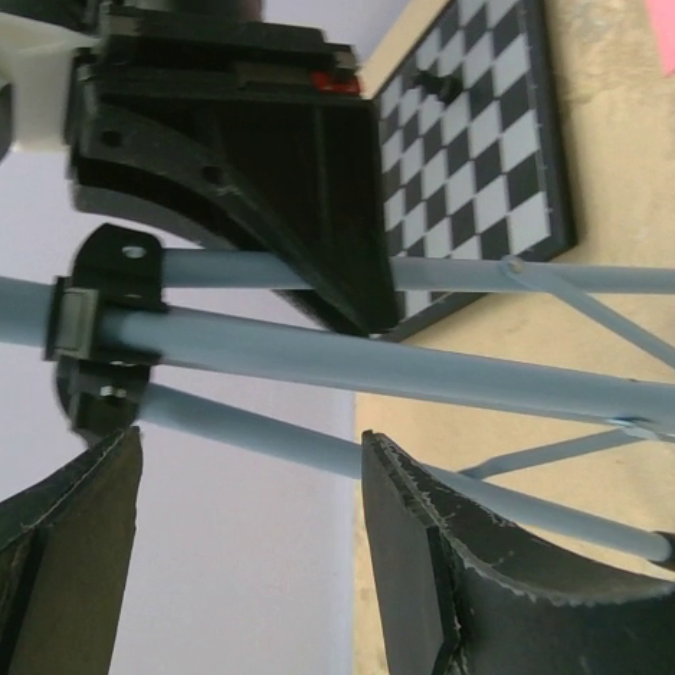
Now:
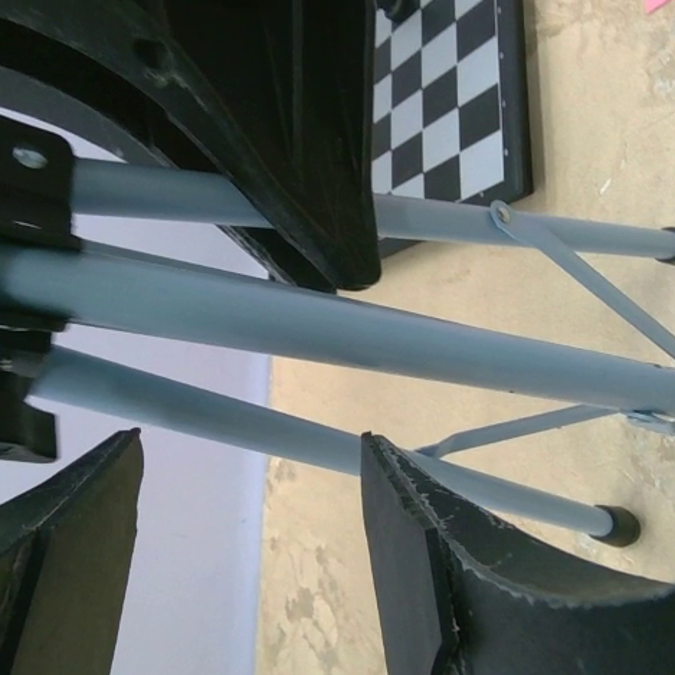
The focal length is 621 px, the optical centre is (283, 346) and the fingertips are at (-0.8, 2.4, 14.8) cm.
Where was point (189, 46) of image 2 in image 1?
[240, 166]
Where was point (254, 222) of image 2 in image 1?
[298, 285]
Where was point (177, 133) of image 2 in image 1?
[236, 226]
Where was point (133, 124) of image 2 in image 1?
[206, 222]
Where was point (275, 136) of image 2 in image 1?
[311, 221]
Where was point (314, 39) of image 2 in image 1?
[334, 152]
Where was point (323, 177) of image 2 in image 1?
[348, 248]
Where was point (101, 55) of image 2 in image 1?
[179, 178]
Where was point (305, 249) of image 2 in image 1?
[338, 303]
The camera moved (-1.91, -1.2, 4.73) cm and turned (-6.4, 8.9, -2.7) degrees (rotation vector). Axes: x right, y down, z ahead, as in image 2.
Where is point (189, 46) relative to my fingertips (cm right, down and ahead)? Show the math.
Match in image 1: (240, 166)
Lens distortion: small
Corrected for the turn = (240, 166) rotated by (6.4, -8.9, 2.7) degrees = (148, 78)
Disparity in x = 148 - 189 = -41 px
Pixels from centre = 148 - 283 = -135 px
Depth = (focal length * move right - pixels from centre * move ahead) / disparity = (621 * (-1.91) - (-135) * 4.73) / (-41) = (-1186.11 - (-638.55)) / (-41) = -547.56 / (-41) = 13.4 cm
Right of the camera = (x - centre x) * depth / focal length = (189 - 283) * 13.4 / 621 = -2.0 cm
Down from the camera = (y - centre y) * depth / focal length = (46 - 346) * 13.4 / 621 = -6.5 cm
From the fingertips = (right, down, depth) - fingertips = (-2.0, -6.5, 13.4) - (-0.8, 2.4, 14.8) = (-1.2, -8.9, -1.4) cm
Is that point where the fingertips would close? no
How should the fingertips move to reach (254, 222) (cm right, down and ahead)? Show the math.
Match in image 1: (298, 285)
Lens distortion: small
Corrected for the turn = (298, 285) rotated by (6.4, -8.9, 2.7) degrees = (205, 211)
Disparity in x = 205 - 254 = -49 px
Pixels from centre = 205 - 283 = -78 px
Depth = (focal length * move right - pixels from centre * move ahead) / disparity = (621 * (-1.91) - (-78) * 4.73) / (-49) = (-1186.11 - (-368.94)) / (-49) = -817.17 / (-49) = 16.7 cm
Right of the camera = (x - centre x) * depth / focal length = (254 - 283) * 16.7 / 621 = -0.8 cm
Down from the camera = (y - centre y) * depth / focal length = (222 - 346) * 16.7 / 621 = -3.3 cm
From the fingertips = (right, down, depth) - fingertips = (-0.8, -3.3, 16.7) - (-0.8, 2.4, 14.8) = (0.0, -5.7, 1.9) cm
Is that point where the fingertips would close? no
